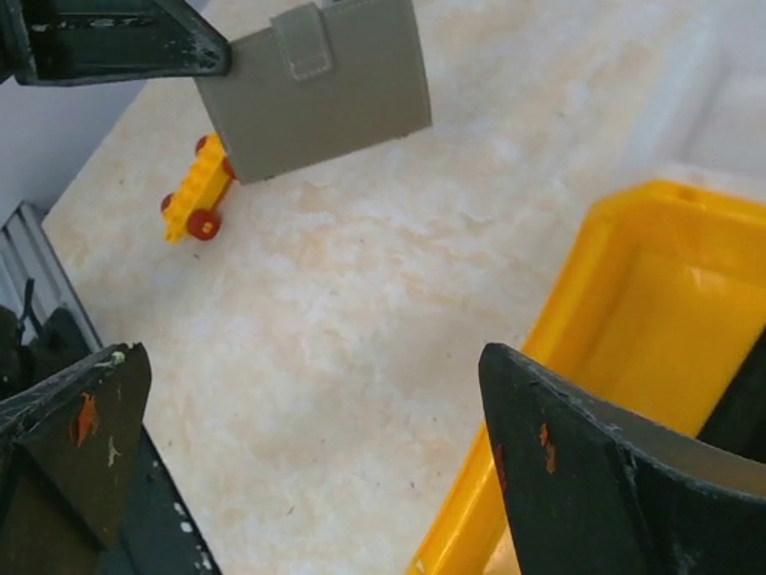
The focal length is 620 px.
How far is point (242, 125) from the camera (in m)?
0.287
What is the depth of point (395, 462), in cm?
39.8
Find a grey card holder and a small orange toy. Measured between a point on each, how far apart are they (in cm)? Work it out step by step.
Grey card holder: at (320, 93), depth ≈ 28.3 cm
Small orange toy: at (190, 206), depth ≈ 55.4 cm
Offset in the image plane ≈ 12.0 cm
Depth offset = 55.4 - 28.3 = 27.1 cm
Distance = √(offset in the image plane² + depth offset²) = √(12.0² + 27.1²) = 29.6 cm
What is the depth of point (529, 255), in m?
0.395
